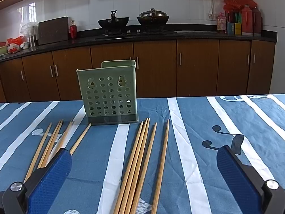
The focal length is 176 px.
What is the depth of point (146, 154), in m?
0.31
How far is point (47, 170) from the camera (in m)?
0.08
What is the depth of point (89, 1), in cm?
176.7
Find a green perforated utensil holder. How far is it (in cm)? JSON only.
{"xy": [111, 95], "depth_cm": 40.2}
